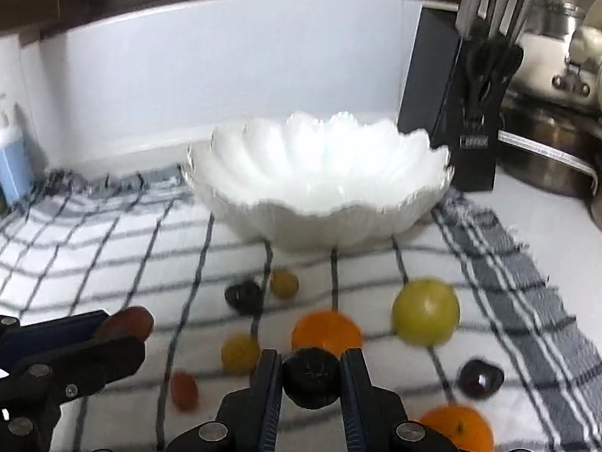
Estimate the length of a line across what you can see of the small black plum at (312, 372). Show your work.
True size ~ 2.1 cm
Edges: (312, 347), (312, 409)
Apparent size = 409 - 347 = 62 px
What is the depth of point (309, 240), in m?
0.320
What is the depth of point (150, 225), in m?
0.401
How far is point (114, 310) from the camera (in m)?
0.288
